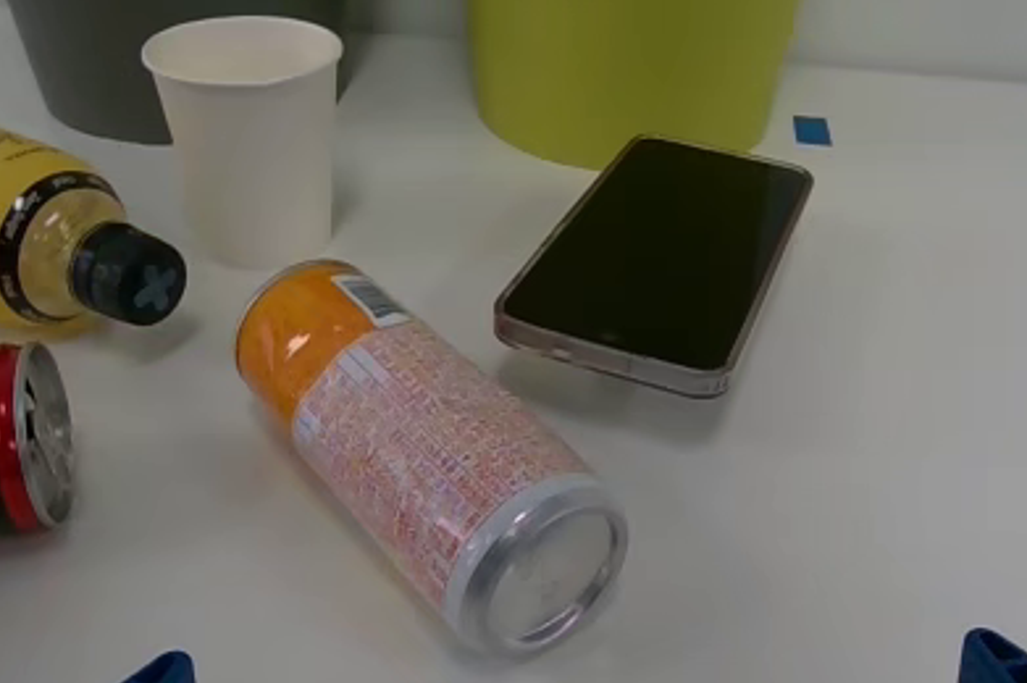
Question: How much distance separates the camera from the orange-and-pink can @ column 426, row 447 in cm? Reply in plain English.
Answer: Looks like 26.0 cm.

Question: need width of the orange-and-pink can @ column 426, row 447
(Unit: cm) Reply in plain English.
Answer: Around 5.3 cm across.

